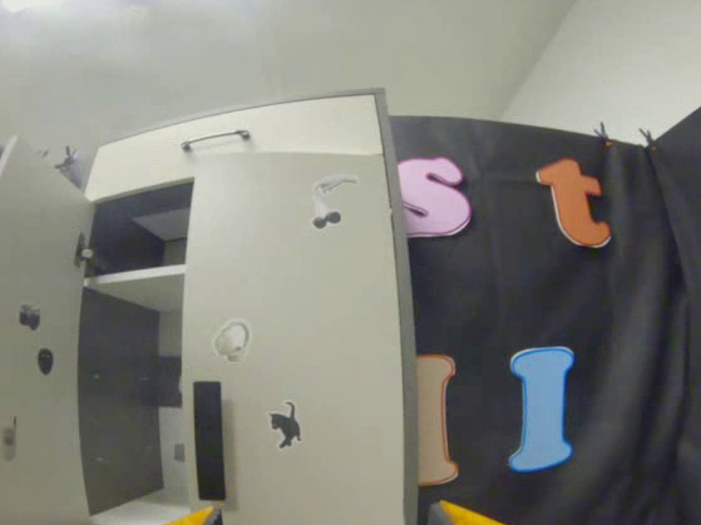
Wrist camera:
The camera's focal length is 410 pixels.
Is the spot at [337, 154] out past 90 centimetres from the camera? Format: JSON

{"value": false}

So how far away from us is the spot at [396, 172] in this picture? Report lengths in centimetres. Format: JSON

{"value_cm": 54.6}

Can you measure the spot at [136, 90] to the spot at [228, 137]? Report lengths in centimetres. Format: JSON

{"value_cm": 177.7}

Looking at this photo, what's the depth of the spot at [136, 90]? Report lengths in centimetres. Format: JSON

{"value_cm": 181.3}

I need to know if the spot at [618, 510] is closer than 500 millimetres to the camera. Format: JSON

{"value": false}

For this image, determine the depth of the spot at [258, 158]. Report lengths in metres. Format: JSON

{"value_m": 0.577}

